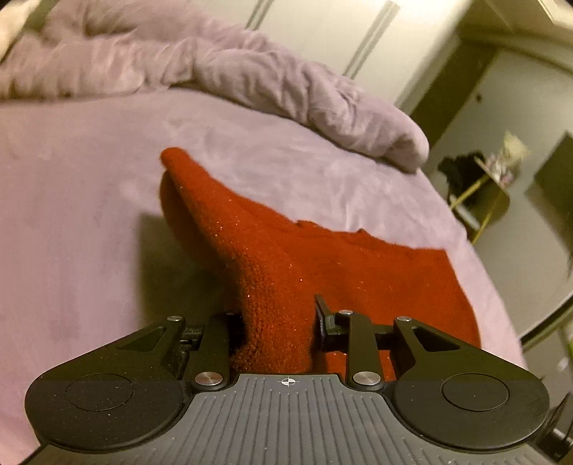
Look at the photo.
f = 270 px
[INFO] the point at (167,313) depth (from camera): 22.3cm
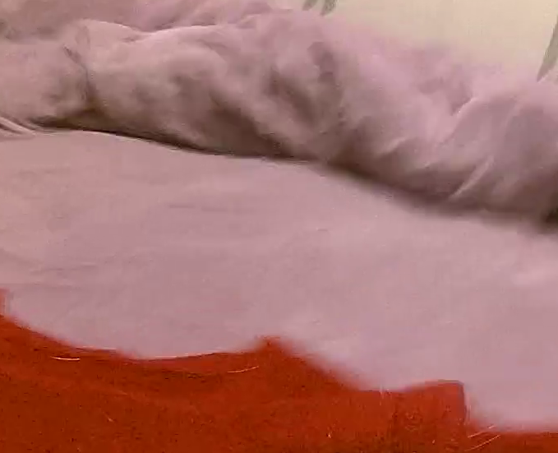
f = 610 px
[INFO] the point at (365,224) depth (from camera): 59.7cm
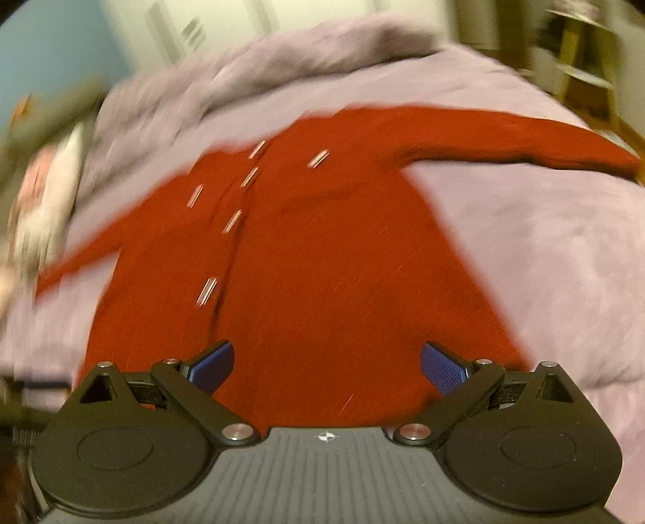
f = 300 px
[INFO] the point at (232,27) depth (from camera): 156.1cm
